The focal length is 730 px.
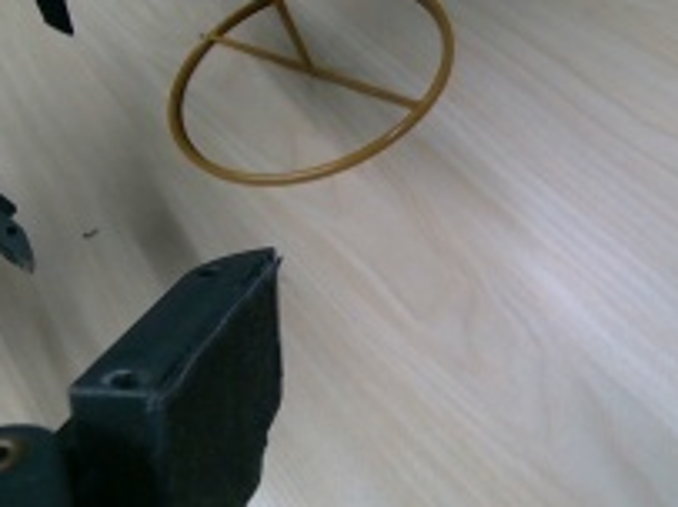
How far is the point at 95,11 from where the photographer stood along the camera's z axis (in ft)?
1.663

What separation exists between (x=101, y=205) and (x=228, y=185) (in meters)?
0.070

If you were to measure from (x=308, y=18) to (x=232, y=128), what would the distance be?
0.089 meters

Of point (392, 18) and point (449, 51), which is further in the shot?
point (392, 18)

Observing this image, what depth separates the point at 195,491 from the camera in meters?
0.074

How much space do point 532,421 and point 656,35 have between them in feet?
0.683

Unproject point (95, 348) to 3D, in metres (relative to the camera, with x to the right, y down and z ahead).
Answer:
(-0.105, 0.042, 0.341)

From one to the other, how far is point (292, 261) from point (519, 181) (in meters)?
0.108

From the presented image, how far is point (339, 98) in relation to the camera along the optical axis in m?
0.383

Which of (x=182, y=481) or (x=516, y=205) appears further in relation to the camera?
(x=516, y=205)

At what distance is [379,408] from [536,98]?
168mm

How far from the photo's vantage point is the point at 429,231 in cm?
31.7

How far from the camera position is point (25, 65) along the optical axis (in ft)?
1.621

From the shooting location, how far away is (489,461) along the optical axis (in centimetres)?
25.1

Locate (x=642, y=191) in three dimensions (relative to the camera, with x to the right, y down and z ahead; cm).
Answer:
(12.8, -2.6, 29.1)

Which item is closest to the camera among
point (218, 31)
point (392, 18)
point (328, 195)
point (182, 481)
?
point (182, 481)

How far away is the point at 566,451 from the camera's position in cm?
24.4

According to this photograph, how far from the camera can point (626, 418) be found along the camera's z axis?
243 mm

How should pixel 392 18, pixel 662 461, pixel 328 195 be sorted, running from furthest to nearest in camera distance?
pixel 392 18
pixel 328 195
pixel 662 461

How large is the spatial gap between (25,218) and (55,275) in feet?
0.167

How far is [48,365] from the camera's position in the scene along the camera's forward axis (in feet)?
1.131

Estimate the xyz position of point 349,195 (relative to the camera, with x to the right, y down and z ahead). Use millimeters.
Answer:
(6, -27, 343)

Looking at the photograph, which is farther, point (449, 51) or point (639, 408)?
point (449, 51)
